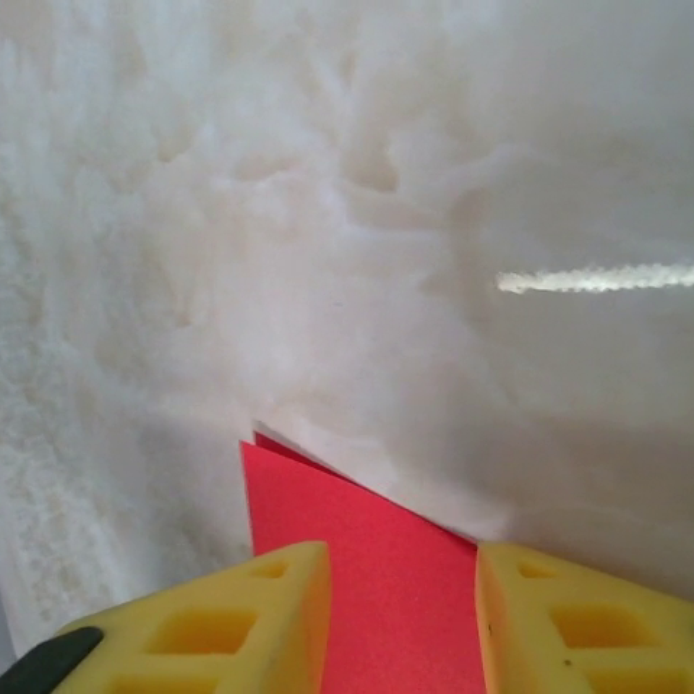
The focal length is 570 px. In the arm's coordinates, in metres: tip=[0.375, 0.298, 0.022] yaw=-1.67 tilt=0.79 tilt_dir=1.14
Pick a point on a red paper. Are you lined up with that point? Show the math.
Red paper: pixel (402, 622)
Spot straight below the gripper: (458, 534)
Offset right in the image ≈ -0.014 m
Offset up in the image ≈ -0.027 m
Image right, in the arm's axes = (cos(yaw), sin(yaw)) = (cos(-1.67), sin(-1.67)) = (-0.099, -0.995)
Image up, in the arm's axes = (-sin(yaw), cos(yaw)) = (0.995, -0.099)
Move = offset right × image right + offset up × image up = -0.014 × (-0.099, -0.995) + (-0.027) × (0.995, -0.099) = (-0.025, 0.017) m
New position = tip + move = (0.375, 0.298) + (-0.025, 0.017) = (0.350, 0.315) m
Length of the move = √((-0.025)² + 0.017²) = 0.030 m
Lined up (within 0.02 m)? 0.030 ≥ 0.02, so no
